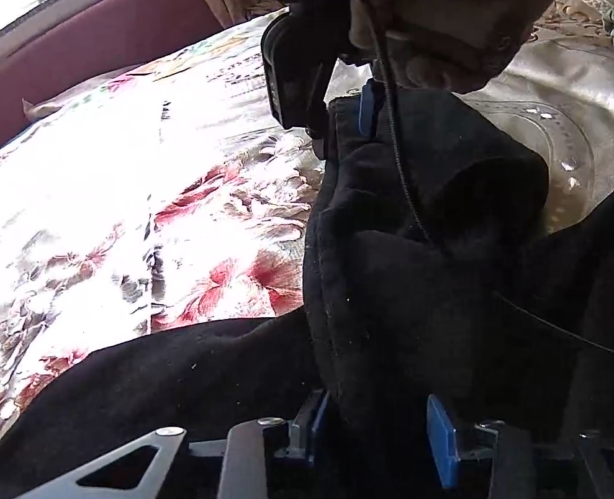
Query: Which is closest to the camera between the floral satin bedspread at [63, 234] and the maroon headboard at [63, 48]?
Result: floral satin bedspread
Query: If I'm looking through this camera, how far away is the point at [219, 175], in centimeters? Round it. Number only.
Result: 42
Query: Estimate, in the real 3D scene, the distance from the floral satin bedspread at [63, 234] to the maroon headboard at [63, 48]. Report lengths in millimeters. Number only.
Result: 1778
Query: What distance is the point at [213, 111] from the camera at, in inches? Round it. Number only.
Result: 23
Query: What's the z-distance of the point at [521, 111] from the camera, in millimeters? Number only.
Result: 361
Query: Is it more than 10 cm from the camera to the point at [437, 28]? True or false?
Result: True.
